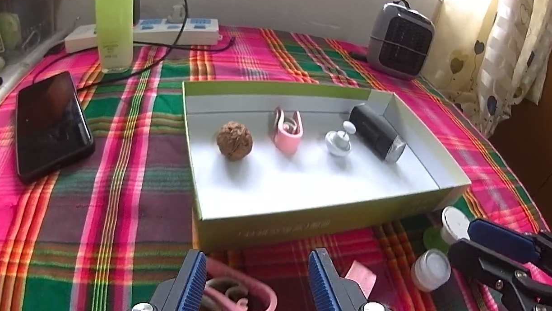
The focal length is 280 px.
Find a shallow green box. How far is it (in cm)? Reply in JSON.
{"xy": [302, 228], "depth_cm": 16.5}
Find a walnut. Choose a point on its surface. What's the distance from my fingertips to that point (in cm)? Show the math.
Where the fingertips would meet: at (256, 257), depth: about 13.1 cm
Walnut: at (234, 140), depth: about 20.2 cm
Forward = object depth - fingertip depth = 20.2 - 13.1 = 7.1 cm
Right of the fingertips: about -1.6 cm
Down from the fingertips: about -6.7 cm
Distance = sqrt(forward^2 + right^2 + down^2) = sqrt(7.1^2 + (-1.6)^2 + (-6.7)^2) = 9.9 cm
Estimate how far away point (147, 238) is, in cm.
16.1
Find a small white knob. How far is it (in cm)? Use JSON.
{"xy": [338, 143], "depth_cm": 23.1}
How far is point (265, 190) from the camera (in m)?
0.202
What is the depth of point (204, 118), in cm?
24.6
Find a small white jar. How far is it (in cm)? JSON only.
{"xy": [432, 269], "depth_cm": 15.5}
